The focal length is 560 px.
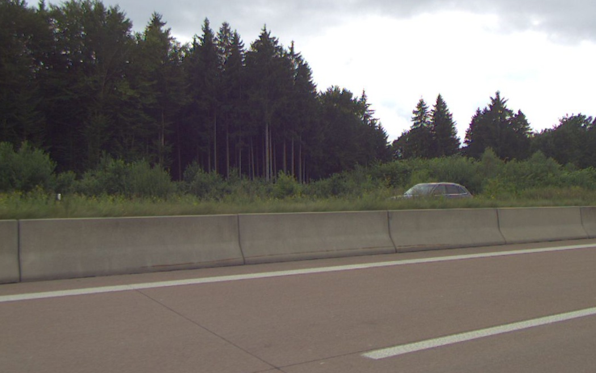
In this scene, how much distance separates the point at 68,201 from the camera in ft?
28.1

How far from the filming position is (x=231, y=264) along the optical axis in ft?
28.8

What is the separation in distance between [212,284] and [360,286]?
6.37 ft

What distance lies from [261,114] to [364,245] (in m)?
67.7

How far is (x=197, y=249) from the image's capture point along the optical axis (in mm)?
8980

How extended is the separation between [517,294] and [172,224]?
16.5ft

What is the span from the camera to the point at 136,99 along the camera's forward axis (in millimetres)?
66122

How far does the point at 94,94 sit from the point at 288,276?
61.2 m

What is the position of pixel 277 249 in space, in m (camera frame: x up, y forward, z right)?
(-1.06, 9.81, -0.38)

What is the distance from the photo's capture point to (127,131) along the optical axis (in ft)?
215

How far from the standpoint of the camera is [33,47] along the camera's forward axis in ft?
205

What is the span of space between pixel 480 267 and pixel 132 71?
63.7m

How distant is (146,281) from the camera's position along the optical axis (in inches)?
288

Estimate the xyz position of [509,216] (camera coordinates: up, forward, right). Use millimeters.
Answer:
(-678, 13954, 5072)

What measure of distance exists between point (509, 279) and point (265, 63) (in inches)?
2736

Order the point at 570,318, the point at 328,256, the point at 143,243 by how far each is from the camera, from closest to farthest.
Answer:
the point at 570,318 → the point at 143,243 → the point at 328,256

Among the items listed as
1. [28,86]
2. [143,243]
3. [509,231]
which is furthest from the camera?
[28,86]

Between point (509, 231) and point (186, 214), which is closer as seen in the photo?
point (186, 214)

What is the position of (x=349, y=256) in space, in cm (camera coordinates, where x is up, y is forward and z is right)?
(-120, 1014, 91)

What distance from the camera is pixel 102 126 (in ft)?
215

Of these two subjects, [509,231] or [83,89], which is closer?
[509,231]

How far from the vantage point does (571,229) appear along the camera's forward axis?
1519 cm

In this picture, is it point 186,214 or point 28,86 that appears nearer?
point 186,214
